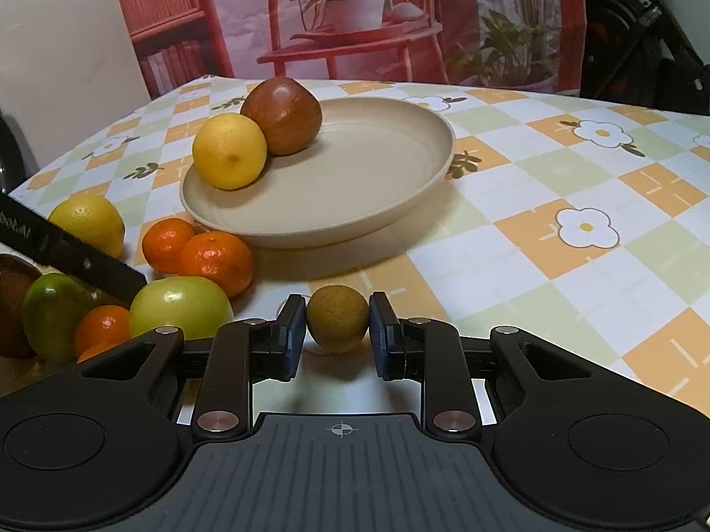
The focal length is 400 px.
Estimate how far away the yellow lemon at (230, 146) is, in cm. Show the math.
Actual span ≈ 5.6 cm
Opposite edges: (230, 113), (230, 191)
Span in the image = 191 - 113 = 78 px
Depth = focal length * actual span / span in the image = 400 * 5.6 / 78 = 28.7 cm
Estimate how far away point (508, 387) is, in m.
0.07
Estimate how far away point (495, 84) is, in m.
1.02
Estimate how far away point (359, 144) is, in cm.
31.8
